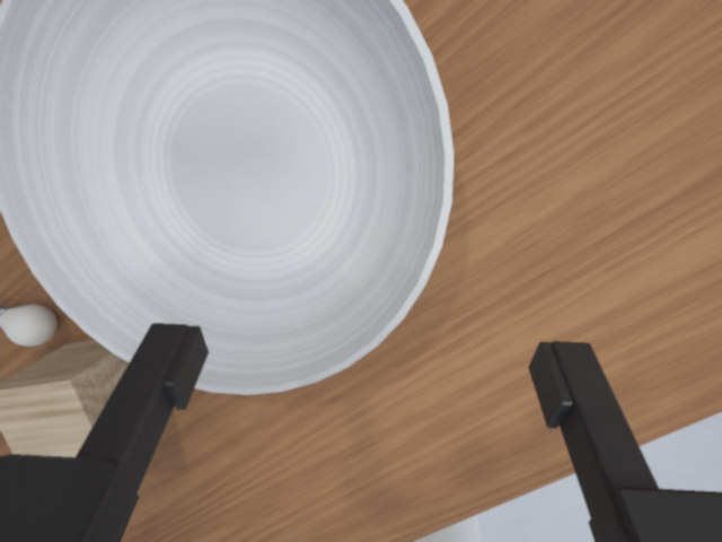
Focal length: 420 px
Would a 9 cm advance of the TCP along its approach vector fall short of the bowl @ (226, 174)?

Yes.

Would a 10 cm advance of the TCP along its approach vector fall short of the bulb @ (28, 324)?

No.

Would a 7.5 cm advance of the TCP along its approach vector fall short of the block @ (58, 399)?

No.

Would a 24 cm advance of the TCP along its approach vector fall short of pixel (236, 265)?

No.

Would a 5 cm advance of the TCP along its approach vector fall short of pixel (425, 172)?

Yes.

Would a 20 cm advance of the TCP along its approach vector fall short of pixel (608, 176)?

No.

